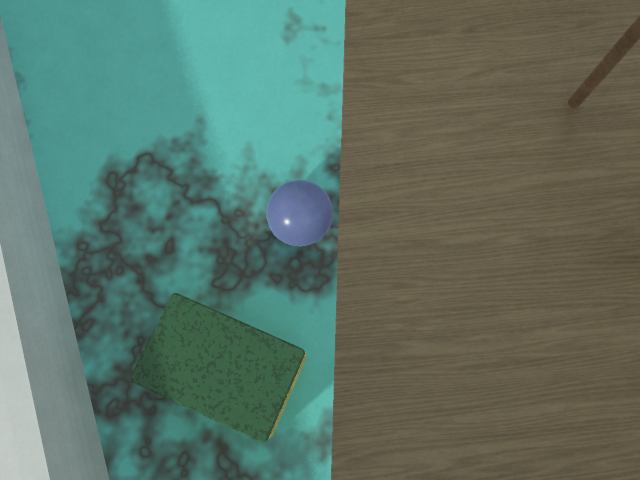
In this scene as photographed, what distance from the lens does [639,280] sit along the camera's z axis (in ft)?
3.965

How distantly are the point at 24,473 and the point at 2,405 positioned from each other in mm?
95

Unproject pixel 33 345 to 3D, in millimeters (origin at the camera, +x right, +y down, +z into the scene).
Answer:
(-155, 57, 314)

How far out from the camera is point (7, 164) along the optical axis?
359 mm

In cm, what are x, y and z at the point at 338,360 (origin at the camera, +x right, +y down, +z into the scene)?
(3.7, 24.2, 117.0)

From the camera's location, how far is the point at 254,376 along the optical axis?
33.1 cm

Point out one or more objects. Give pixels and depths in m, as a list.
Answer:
- sponge (219, 367): 0.332 m

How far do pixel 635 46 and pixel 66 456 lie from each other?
4.804 ft

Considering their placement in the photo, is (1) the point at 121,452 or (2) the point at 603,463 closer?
(1) the point at 121,452

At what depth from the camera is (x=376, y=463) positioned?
1.121m

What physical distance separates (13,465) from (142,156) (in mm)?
212

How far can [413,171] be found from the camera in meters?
1.272

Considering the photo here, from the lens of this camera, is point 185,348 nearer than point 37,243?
Yes

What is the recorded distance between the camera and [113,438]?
360 millimetres

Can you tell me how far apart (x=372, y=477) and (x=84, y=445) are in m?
0.881

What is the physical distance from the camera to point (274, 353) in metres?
0.334

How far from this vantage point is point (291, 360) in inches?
13.10

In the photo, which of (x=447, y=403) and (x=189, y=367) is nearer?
(x=189, y=367)
